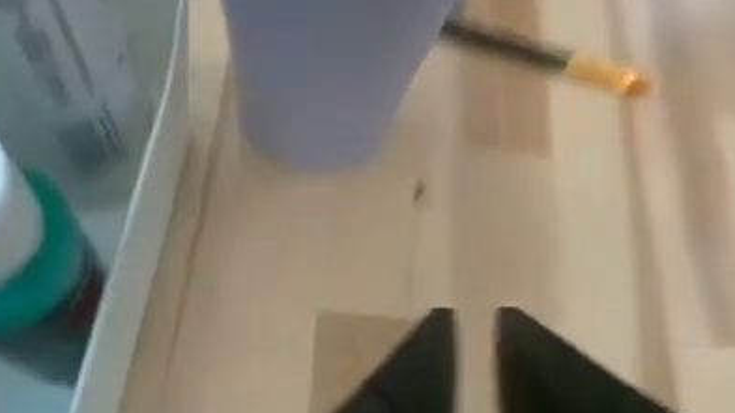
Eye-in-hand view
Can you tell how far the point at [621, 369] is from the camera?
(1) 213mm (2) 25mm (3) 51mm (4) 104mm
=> (1)
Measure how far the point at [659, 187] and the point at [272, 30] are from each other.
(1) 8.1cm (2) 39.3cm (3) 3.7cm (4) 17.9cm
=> (4)
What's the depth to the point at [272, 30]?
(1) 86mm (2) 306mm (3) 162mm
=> (3)
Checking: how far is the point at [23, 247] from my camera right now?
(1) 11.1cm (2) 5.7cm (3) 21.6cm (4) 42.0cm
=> (1)
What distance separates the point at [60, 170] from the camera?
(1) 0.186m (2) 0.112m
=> (1)
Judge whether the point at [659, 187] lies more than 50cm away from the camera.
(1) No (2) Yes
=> (1)
